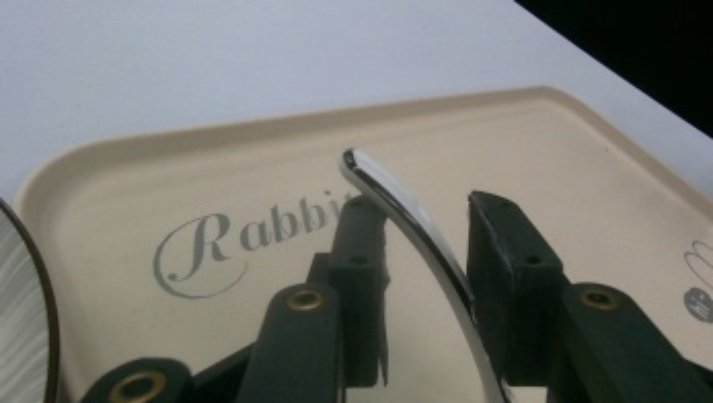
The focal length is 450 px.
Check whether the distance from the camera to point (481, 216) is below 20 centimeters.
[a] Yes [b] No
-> [a]
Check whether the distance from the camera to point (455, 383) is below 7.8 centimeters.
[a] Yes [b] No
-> [b]
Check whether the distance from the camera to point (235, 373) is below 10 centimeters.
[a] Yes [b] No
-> [a]
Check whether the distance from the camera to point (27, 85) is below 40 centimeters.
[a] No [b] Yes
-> [b]
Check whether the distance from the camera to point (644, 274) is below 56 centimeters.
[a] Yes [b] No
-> [a]
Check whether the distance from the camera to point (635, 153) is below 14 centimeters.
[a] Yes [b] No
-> [b]
